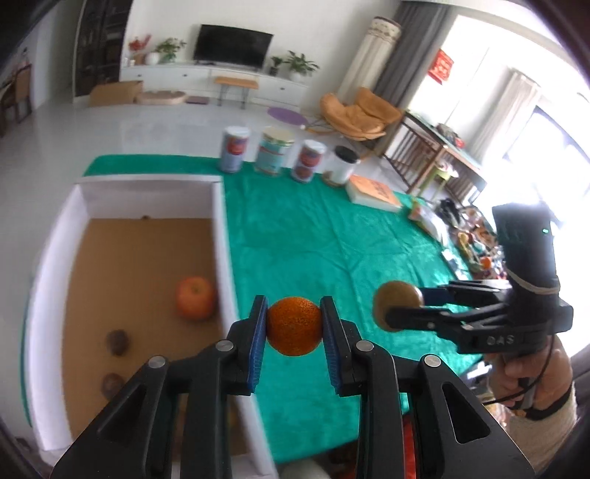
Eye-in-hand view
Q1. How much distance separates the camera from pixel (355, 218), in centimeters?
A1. 64.3 cm

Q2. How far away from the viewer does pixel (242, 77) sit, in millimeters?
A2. 2072 mm

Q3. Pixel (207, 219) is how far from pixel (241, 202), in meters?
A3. 0.102 m

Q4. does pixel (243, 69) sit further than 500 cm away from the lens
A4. No

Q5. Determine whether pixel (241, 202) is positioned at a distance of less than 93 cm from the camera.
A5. Yes

